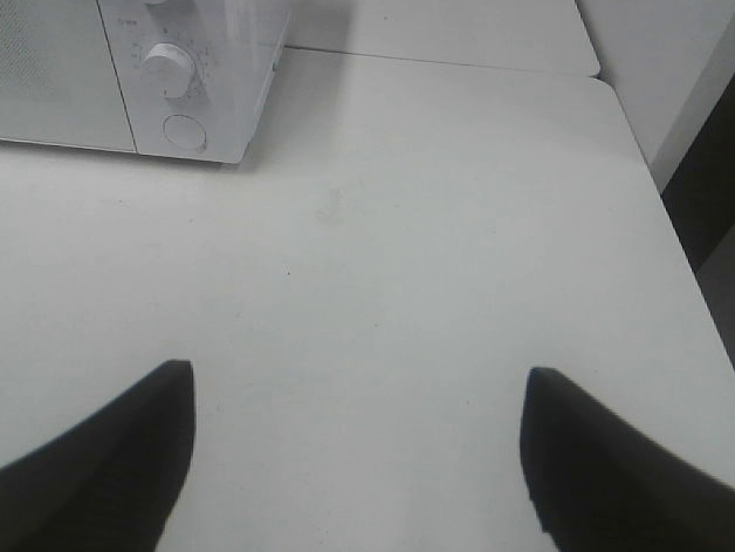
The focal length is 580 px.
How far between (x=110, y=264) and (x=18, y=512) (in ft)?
1.38

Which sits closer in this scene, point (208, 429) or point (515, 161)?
point (208, 429)

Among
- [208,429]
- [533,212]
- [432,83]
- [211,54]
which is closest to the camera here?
[208,429]

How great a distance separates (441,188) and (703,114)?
25.1 centimetres

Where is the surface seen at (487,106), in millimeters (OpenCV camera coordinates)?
(129, -182, 624)

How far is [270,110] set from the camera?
0.60 meters

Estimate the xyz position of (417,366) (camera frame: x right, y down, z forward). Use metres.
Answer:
(0.034, 0.062, 0.407)

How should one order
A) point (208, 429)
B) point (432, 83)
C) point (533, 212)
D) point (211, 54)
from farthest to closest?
point (432, 83) > point (533, 212) > point (211, 54) > point (208, 429)

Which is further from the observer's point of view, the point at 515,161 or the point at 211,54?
the point at 515,161

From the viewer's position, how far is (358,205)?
51.1 cm

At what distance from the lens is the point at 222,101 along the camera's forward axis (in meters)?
0.47

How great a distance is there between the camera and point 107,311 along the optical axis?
425 millimetres

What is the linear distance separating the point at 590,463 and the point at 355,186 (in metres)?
0.45

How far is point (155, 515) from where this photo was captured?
3.89 inches

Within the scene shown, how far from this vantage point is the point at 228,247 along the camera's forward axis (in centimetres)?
47.0

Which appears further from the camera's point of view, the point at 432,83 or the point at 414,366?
the point at 432,83

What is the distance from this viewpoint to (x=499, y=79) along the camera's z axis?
65.9 centimetres

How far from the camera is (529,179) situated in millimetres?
549

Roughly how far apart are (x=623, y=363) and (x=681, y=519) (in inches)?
14.86

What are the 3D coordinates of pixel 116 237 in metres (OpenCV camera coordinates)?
(-0.202, -0.031, 0.472)

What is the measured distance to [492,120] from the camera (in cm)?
60.9

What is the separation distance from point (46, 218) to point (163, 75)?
0.513 feet

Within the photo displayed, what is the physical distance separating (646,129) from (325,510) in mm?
488
